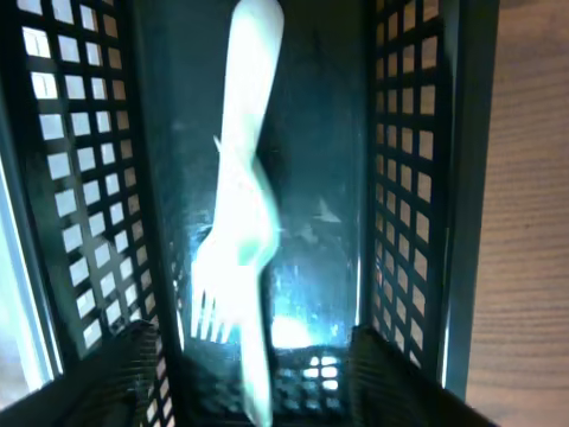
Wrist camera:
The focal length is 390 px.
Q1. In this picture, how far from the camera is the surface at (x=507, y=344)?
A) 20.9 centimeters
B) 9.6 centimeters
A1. A

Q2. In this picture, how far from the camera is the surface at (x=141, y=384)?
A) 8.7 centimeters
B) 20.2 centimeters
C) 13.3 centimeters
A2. A

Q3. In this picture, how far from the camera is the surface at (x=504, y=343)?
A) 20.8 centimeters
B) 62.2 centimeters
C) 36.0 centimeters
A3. A

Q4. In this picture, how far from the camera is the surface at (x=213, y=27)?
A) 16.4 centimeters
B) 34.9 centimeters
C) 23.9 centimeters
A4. A

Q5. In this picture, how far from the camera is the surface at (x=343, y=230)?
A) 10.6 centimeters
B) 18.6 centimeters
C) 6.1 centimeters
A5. B

